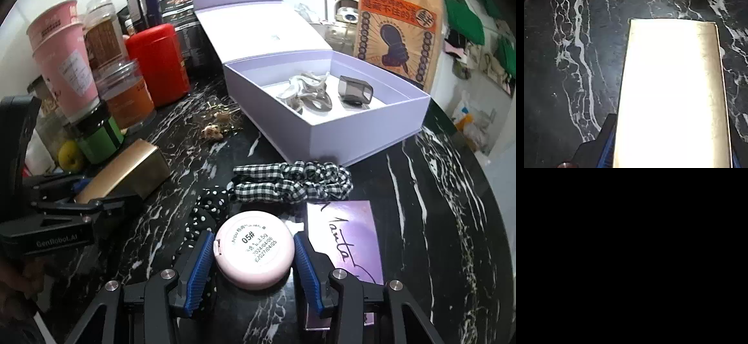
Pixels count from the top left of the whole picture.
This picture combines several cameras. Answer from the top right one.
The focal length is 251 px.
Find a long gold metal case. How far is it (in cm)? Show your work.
Pixel: (674, 119)
Edges: (616, 128), (729, 130)
Size in the image = sqrt((729 - 616)^2 + (130 - 128)^2) = 113 px
Actual size: about 4.4 cm
Depth = focal length * actual size / size in the image = 251 * 4.4 / 113 = 9.8 cm
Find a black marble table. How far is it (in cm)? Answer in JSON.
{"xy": [570, 41], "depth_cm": 15.9}
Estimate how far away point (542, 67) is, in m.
0.15
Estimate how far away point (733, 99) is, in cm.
14.1
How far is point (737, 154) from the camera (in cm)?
8.7
